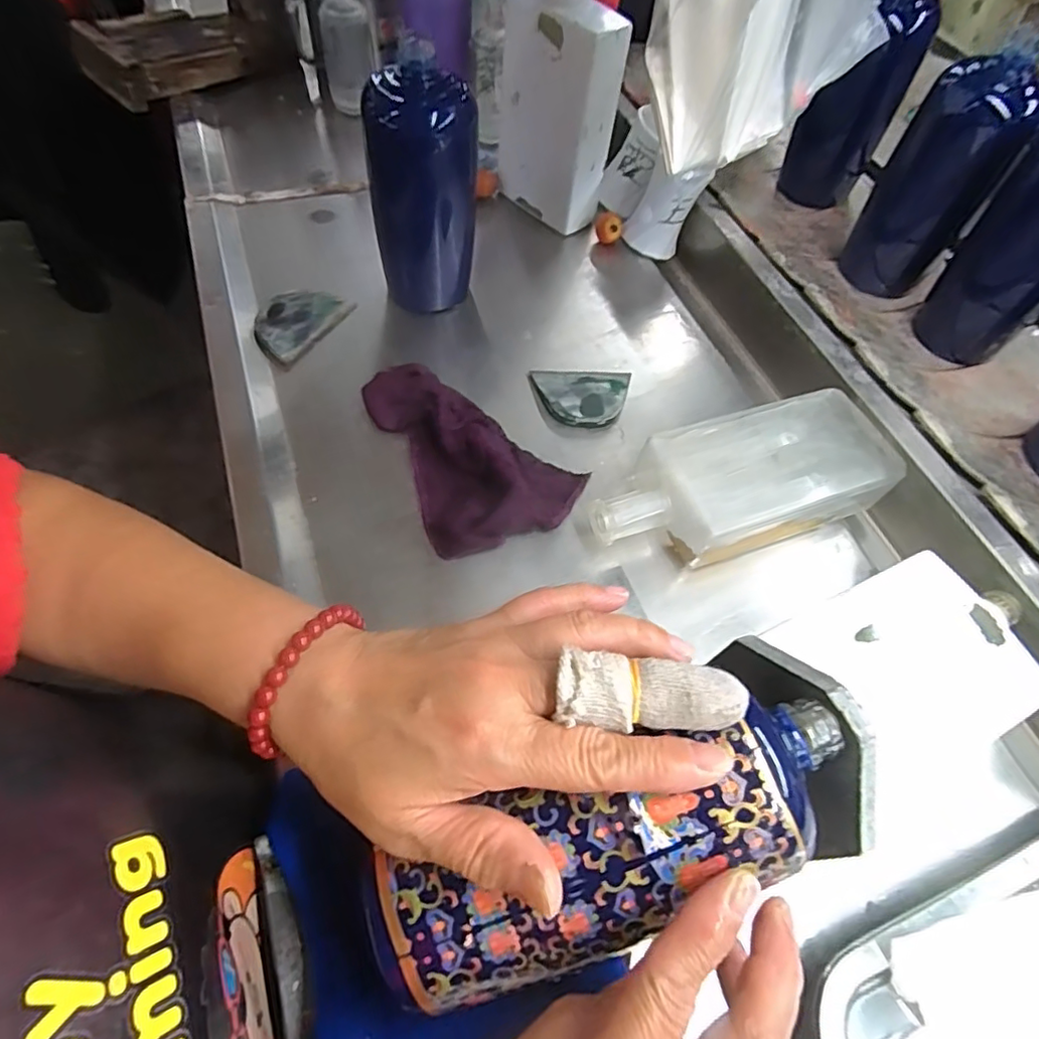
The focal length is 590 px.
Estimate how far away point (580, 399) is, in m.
0.480
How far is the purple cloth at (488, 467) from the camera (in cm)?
43.9
